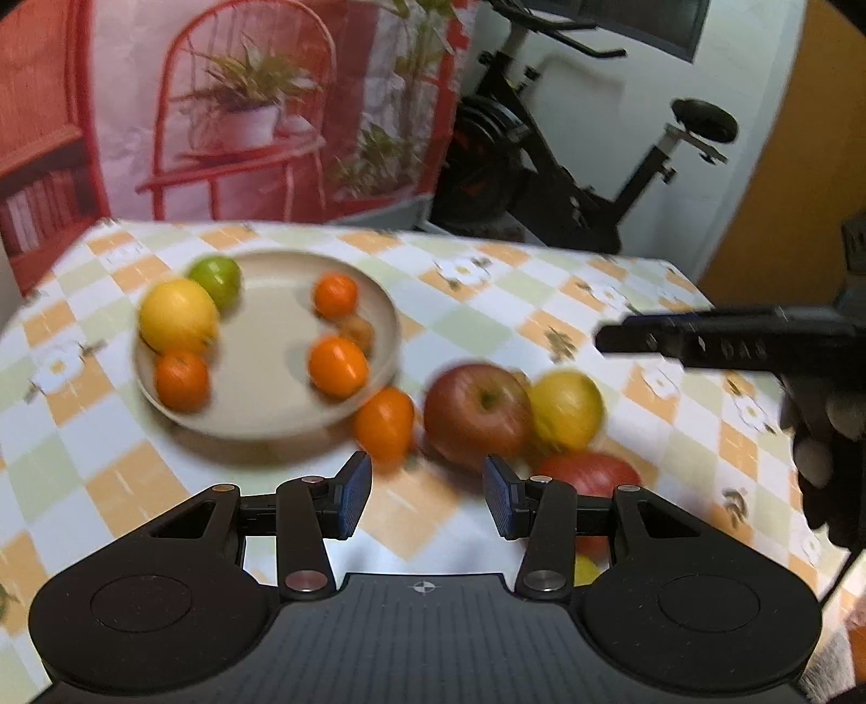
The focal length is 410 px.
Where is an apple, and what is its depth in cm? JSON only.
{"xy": [476, 406], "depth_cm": 21.4}
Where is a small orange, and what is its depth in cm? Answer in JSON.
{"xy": [338, 367], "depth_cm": 24.4}
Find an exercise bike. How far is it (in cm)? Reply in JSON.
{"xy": [485, 182], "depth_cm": 128.4}
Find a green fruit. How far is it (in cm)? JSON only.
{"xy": [217, 274], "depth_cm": 27.4}
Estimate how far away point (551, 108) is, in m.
1.249
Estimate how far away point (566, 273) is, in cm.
46.4
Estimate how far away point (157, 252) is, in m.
0.354
